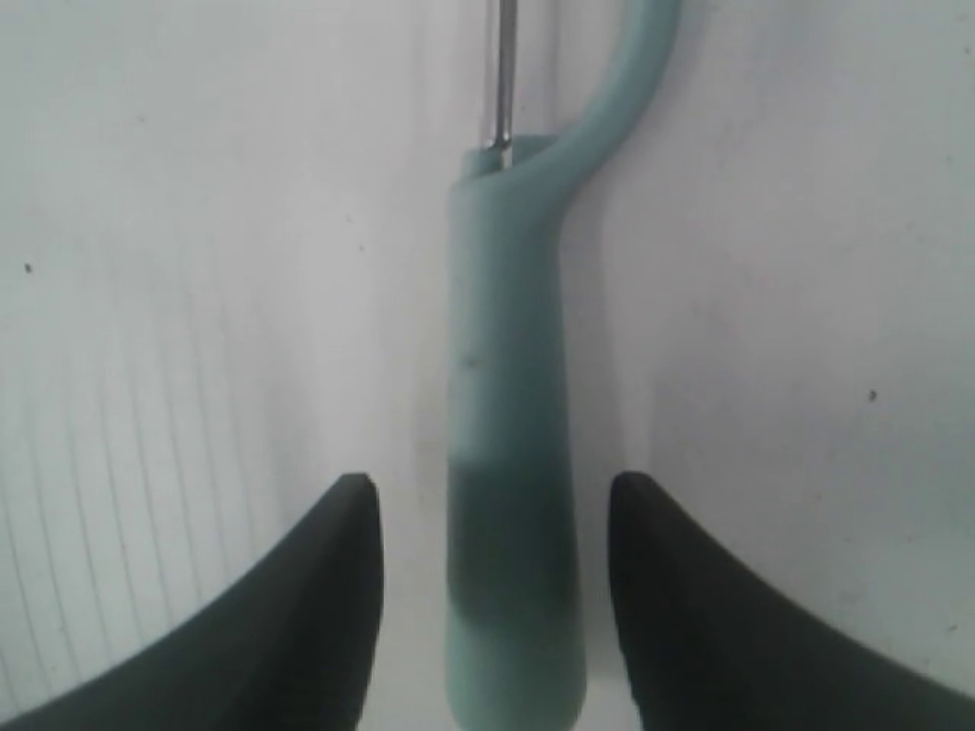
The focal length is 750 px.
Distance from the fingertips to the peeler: 1.9 centimeters.
